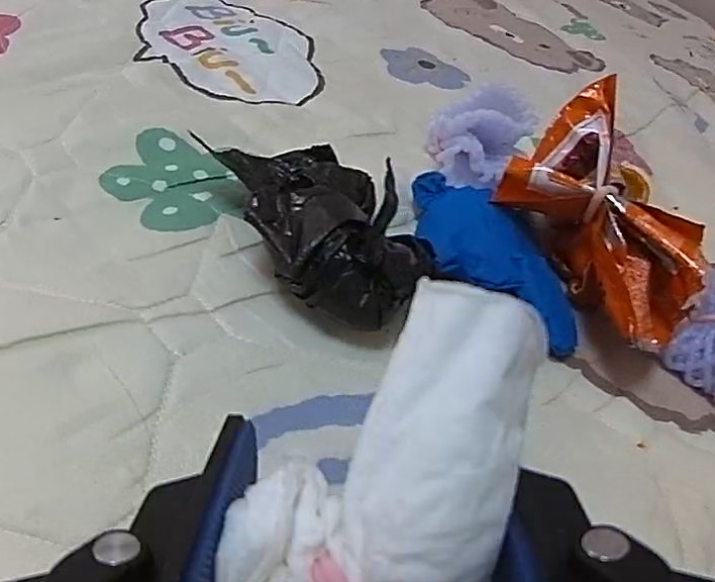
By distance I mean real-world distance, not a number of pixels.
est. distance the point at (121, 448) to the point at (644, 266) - 241 millimeters
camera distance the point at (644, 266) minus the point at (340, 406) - 51 millimeters
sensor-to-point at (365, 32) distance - 544 millimeters
